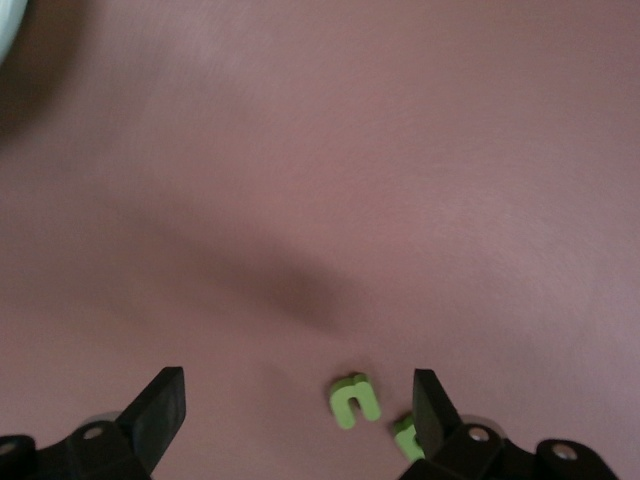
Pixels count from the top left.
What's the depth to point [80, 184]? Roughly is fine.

18 cm.

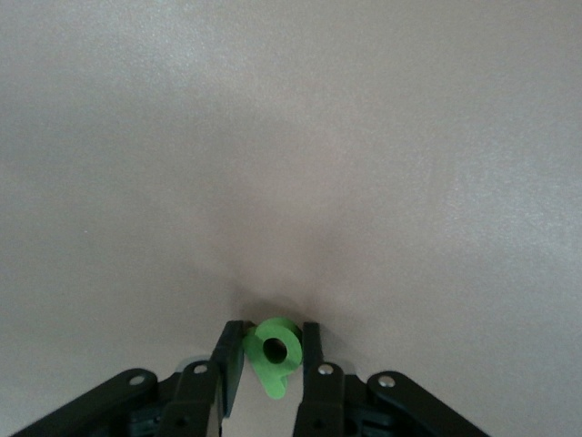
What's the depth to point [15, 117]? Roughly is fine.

16 cm.

